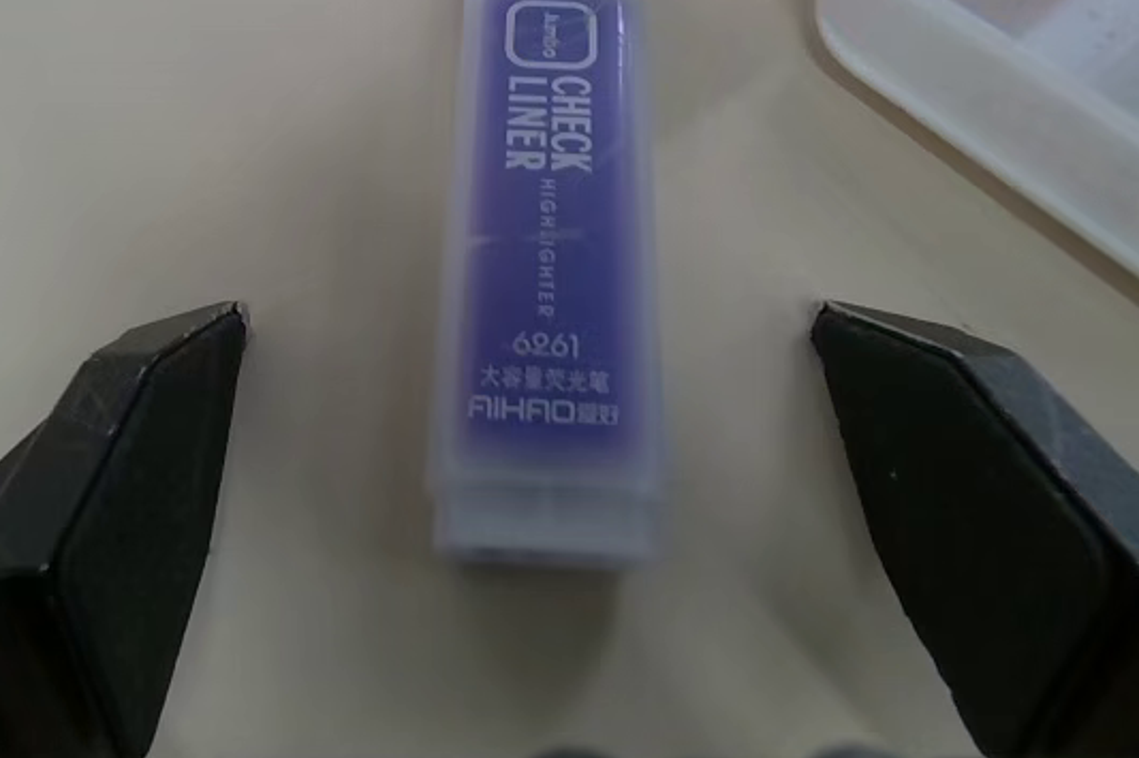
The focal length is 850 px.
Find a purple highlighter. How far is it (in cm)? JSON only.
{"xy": [545, 447], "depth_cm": 8.1}
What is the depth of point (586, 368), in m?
0.084
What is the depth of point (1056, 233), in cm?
10.9
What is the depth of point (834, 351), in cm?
9.3
